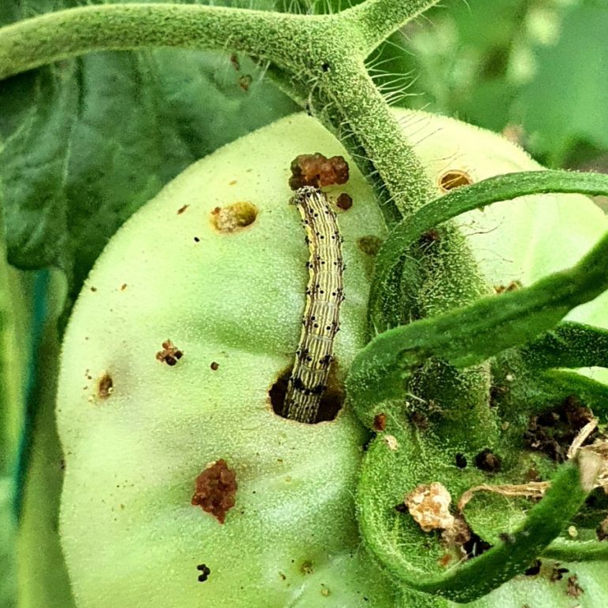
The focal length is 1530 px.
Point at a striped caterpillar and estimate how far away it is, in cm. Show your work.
Location: (316, 306)
Edge pixels: (307, 422), (323, 193)
Size in the image = sqrt((323 - 307)^2 + (422 - 193)^2) = 230 px
True size ≈ 2.6 cm
Depth = focal length * true size / size in the image = 1530 * 2.6 / 230 = 17.3 cm
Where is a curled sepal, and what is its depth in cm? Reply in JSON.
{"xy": [499, 316], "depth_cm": 14.5}
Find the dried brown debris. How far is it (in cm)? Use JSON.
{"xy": [216, 489], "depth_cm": 16.8}
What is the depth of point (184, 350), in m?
0.175
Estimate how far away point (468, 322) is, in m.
0.147
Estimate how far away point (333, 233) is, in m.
0.177
